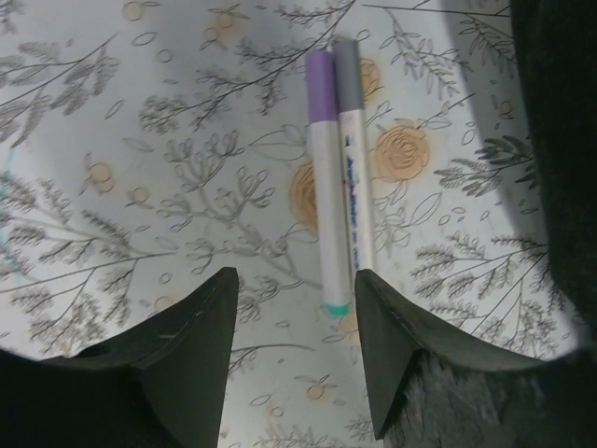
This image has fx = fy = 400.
How far off is the pen near [320, 75] from the hand's fingertips (millimetres)? Just the number. Answer: 92
Left of the end effector or right of it, where's the grey cap near [345, 47]? Answer: right
How far away along the pointing direction is the grey cap near [345, 47] from the gripper fingertips (millimetres)? Just the number. Answer: 95
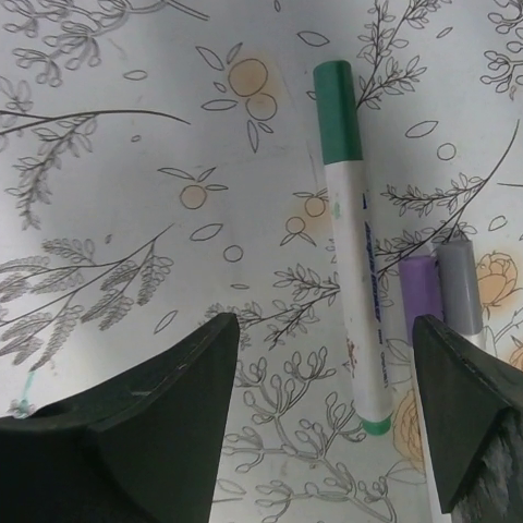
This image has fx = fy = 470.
How far off is the purple cap near [417, 267] from the hand's fingertips (millimetres)? Just the number. Answer: 36
How far away along the pointing direction is the green cap near [341, 144] from the gripper fingertips (millimetres)? Just the number. Answer: 42
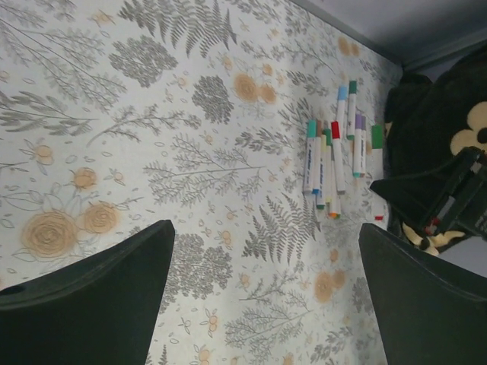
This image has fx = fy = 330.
How far off is the red cap near [334, 123] from the hand's fingertips (millimetres)? Just the number. Answer: 425
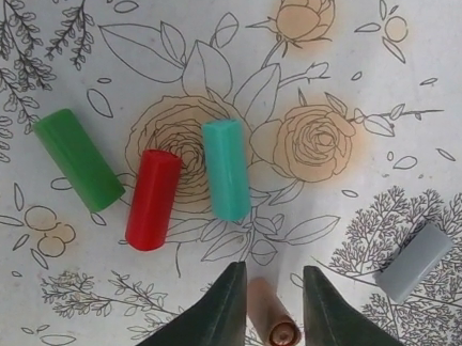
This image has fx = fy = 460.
How far off is the brown-capped pen near [277, 329] from the hand's fingertips (millimetres)? Just the number. Answer: 19
